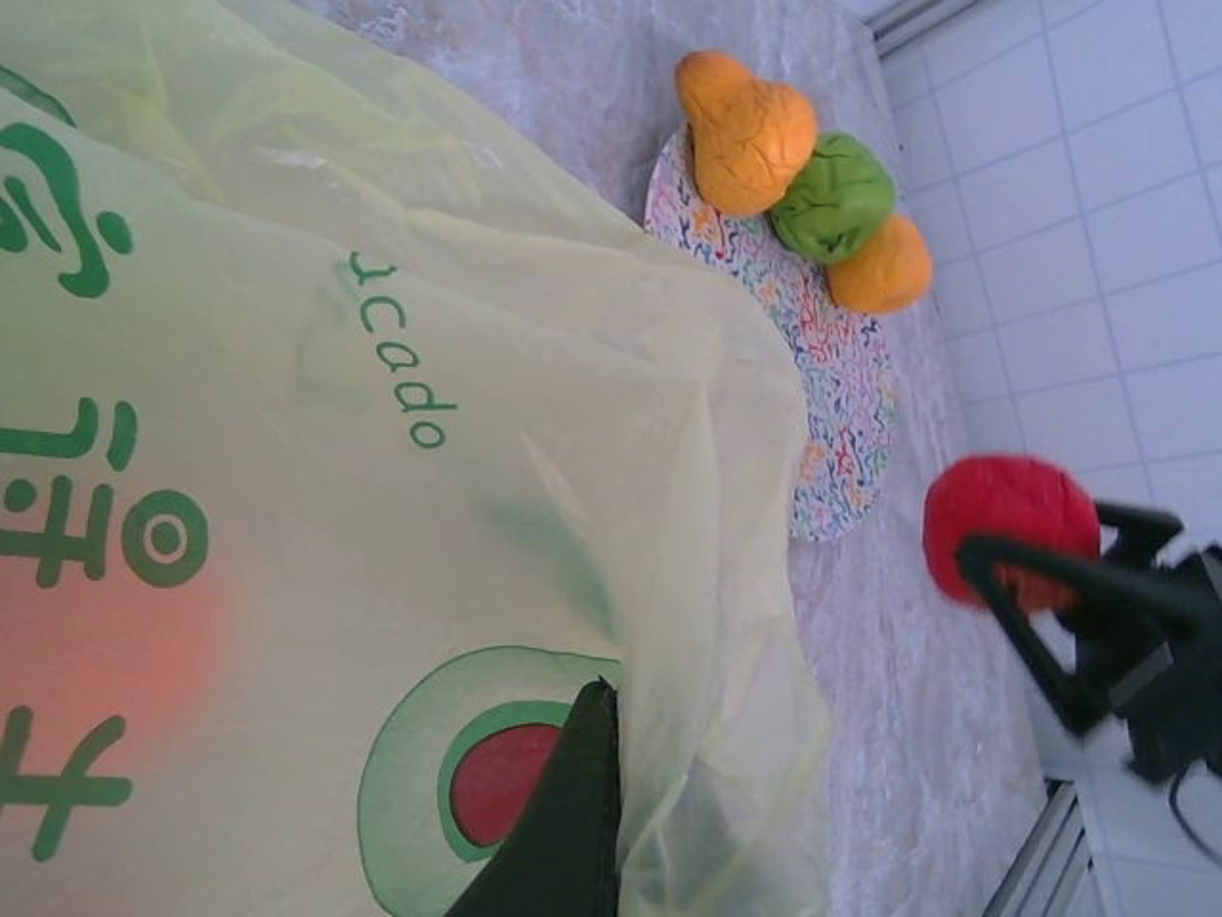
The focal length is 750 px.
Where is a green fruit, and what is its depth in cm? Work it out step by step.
Location: (837, 201)
Opposite edges: (800, 253), (870, 153)
Size in the image = sqrt((870 - 800)**2 + (253 - 153)**2) = 122 px
Real size ~ 6.6 cm
Depth = focal length * real size / size in the image = 750 * 6.6 / 122 = 40.6 cm
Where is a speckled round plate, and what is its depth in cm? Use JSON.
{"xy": [837, 344], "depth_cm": 49.4}
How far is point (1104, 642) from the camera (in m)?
0.270
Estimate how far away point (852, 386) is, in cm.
49.8
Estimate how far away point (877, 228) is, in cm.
44.6
